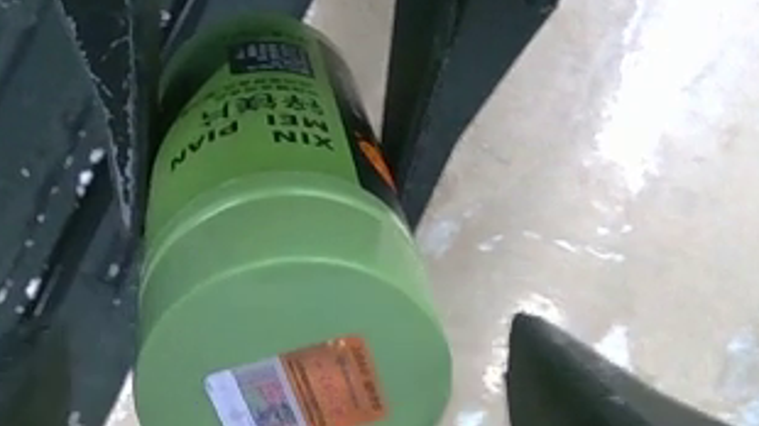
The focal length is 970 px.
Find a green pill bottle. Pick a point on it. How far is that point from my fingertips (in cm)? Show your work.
Where the fingertips would meet: pixel (286, 336), depth ≈ 14.9 cm
Green pill bottle: pixel (295, 353), depth ≈ 14.3 cm
Ahead = object depth − fingertip depth = 14.3 − 14.9 = -0.6 cm
Right of the fingertips ≈ 0.1 cm
Down from the fingertips ≈ 0.2 cm
Straight-line distance = √(ahead² + right² + down²) = √((-0.6)² + 0.1² + 0.2²) = 0.6 cm
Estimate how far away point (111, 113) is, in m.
0.179
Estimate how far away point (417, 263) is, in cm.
15.1
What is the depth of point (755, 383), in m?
0.308
